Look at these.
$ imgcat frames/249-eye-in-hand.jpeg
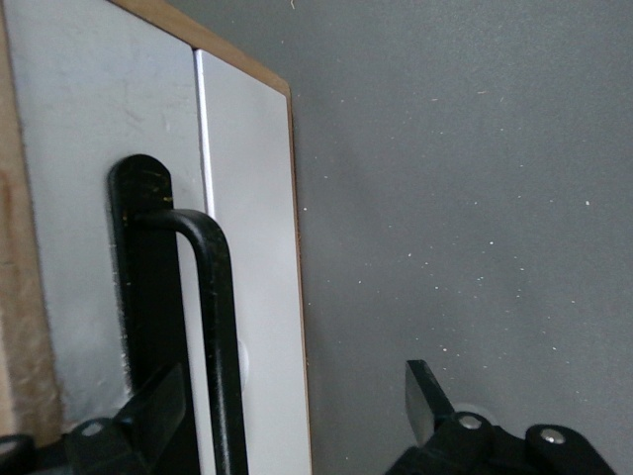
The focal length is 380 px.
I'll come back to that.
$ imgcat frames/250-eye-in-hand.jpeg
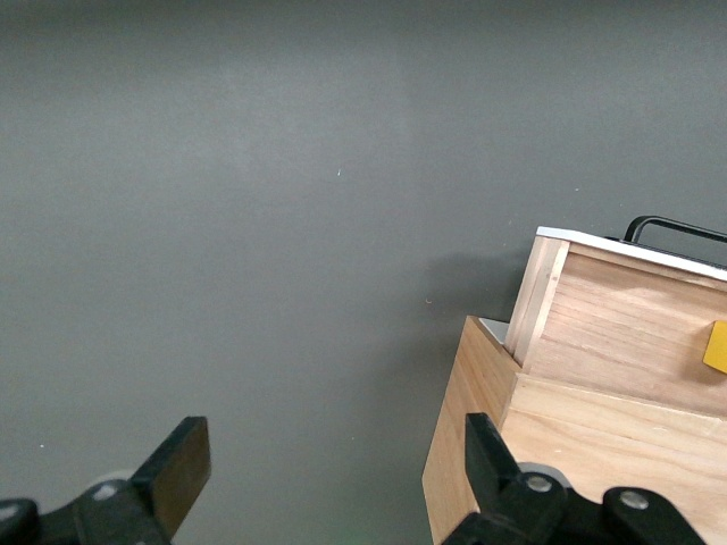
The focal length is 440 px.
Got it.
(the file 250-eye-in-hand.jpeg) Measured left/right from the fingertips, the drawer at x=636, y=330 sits 29.9 cm to the right.
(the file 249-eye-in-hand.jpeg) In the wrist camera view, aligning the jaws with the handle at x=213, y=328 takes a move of 2.7 cm to the left and 3.4 cm up.
